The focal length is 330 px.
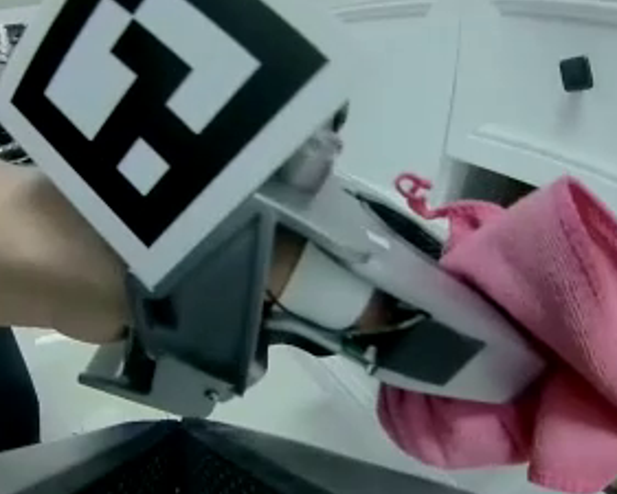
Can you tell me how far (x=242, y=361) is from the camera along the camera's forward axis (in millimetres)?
94

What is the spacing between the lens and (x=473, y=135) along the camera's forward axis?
15.35 inches

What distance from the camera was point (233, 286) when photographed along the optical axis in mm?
84

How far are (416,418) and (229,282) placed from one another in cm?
11.3

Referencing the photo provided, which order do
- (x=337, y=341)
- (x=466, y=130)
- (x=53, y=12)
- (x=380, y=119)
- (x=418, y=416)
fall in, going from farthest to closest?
1. (x=380, y=119)
2. (x=466, y=130)
3. (x=418, y=416)
4. (x=337, y=341)
5. (x=53, y=12)

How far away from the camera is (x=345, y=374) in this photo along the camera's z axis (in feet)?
1.040

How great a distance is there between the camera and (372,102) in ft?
1.602

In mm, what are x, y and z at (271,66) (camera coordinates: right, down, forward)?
(-6, -37, 65)

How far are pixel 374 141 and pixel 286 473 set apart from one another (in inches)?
19.61

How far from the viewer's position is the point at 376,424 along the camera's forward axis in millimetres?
286

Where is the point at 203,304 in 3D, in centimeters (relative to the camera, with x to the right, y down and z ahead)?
(-2.8, 1.6, 8.7)

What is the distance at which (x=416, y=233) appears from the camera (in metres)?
0.150

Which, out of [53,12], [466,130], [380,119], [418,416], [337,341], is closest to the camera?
[53,12]

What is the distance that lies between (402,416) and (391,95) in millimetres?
427

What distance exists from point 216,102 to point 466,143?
400 millimetres

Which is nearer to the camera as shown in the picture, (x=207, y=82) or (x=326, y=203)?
(x=207, y=82)

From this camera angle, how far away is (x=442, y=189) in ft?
1.465

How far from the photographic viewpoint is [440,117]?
41.6 cm

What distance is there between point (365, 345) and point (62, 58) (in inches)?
4.92

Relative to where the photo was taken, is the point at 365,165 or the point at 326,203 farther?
the point at 365,165

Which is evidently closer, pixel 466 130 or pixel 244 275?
pixel 244 275

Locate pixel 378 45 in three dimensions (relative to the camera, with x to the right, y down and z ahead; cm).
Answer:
(11.3, -27.8, 45.0)

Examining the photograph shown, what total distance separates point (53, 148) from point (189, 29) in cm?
4.8
